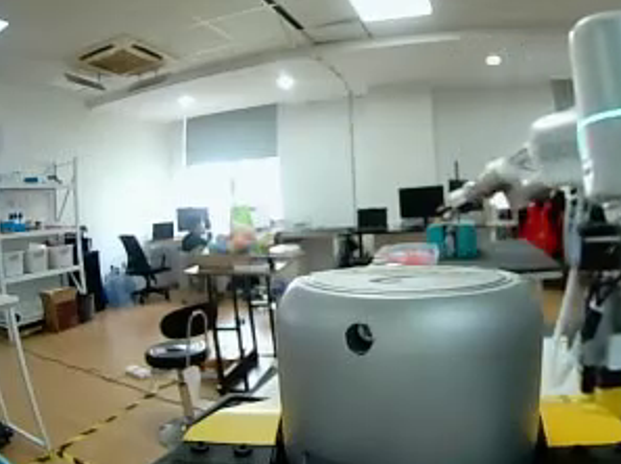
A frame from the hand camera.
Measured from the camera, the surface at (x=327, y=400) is 73 millimeters away.
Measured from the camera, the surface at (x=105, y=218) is 5369 millimeters away.
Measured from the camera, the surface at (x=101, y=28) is 3191 millimeters away.
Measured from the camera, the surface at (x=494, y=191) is 1717 millimeters away.
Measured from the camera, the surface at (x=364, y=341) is 72 millimeters away.
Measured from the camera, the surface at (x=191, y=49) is 3990 millimeters away.
